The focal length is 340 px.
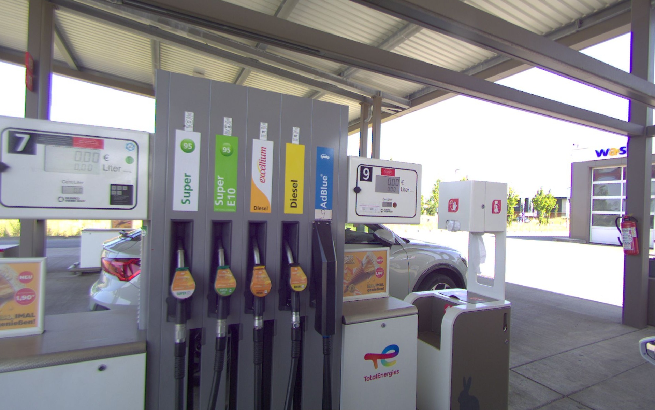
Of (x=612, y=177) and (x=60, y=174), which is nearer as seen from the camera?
(x=60, y=174)

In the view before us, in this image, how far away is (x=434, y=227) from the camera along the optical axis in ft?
8.47

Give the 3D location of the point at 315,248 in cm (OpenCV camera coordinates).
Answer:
(-14, 39, 333)

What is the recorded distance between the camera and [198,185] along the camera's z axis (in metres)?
1.36

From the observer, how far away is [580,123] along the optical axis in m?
4.02

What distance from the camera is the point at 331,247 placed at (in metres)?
3.40

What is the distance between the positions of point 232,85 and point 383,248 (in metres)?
2.71

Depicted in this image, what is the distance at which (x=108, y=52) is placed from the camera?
54.9 inches

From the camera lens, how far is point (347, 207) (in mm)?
1854

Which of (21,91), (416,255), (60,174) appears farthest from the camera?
(21,91)

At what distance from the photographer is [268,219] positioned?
1.64 meters

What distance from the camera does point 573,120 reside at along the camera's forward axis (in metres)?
3.88

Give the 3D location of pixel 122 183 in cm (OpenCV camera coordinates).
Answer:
(-72, -8, 117)

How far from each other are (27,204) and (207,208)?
23.8 inches

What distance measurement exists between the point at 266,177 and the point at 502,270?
815 cm

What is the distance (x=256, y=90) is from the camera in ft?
4.75

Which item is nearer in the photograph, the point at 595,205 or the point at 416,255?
the point at 416,255

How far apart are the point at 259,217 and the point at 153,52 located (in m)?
0.79

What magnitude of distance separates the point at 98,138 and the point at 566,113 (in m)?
4.29

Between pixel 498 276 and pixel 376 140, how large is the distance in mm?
4849

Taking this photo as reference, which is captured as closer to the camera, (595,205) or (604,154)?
(604,154)

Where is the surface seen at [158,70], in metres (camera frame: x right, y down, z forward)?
(-0.73, -0.56, 1.42)

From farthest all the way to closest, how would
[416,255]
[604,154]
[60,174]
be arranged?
[604,154] > [416,255] > [60,174]
